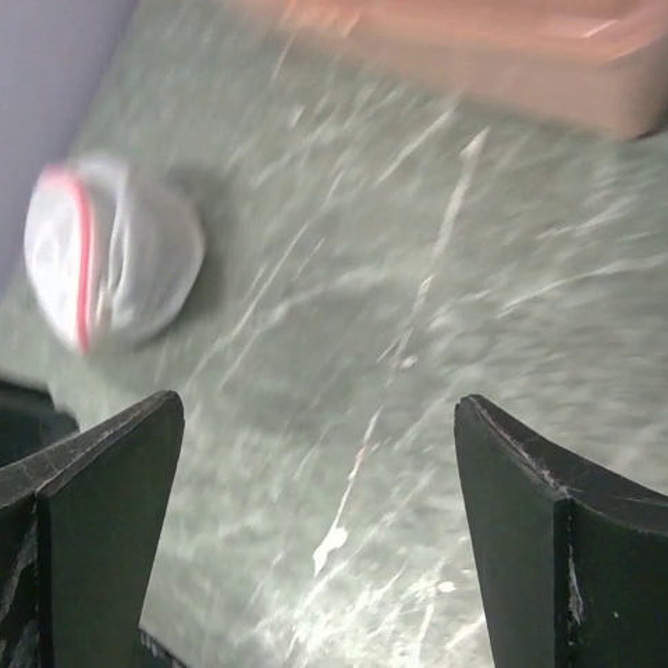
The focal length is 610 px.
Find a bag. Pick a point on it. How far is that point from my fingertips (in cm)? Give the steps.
Where the fingertips would meet: pixel (318, 407), depth ≈ 14.9 cm
Bag: pixel (112, 230), depth ≈ 46.0 cm
Forward = object depth − fingertip depth = 46.0 − 14.9 = 31.1 cm
Right of the fingertips ≈ -17.0 cm
Down from the fingertips ≈ -9.6 cm
Total distance = √(forward² + right² + down²) = √(31.1² + (-17.0)² + (-9.6)²) = 36.7 cm
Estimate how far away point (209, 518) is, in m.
0.45
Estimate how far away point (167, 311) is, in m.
0.50
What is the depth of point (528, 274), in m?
0.39
